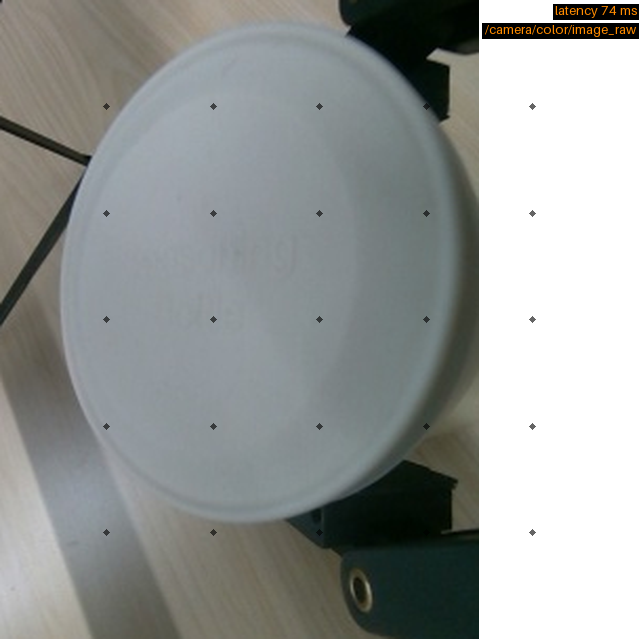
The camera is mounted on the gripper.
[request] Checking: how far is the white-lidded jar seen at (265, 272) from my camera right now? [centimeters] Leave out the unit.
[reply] 7.1
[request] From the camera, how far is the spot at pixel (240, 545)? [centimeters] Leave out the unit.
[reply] 21.1
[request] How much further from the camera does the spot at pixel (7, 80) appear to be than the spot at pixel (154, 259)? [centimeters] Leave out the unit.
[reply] 32.9
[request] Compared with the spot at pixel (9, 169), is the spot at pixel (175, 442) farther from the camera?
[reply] No
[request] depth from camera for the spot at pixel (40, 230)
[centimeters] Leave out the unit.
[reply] 35.0
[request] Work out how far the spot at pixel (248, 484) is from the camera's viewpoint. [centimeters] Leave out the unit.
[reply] 7.0
